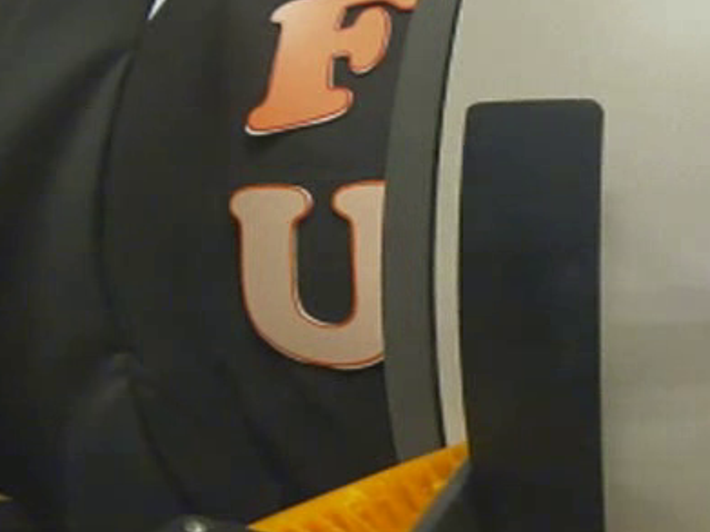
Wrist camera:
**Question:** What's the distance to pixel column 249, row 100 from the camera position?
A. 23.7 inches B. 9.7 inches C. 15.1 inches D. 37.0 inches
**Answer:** A

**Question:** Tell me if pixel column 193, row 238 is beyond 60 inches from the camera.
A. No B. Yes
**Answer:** A

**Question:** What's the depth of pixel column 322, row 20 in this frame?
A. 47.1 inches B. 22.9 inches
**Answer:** B

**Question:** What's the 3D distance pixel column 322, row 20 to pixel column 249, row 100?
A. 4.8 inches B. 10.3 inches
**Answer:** A

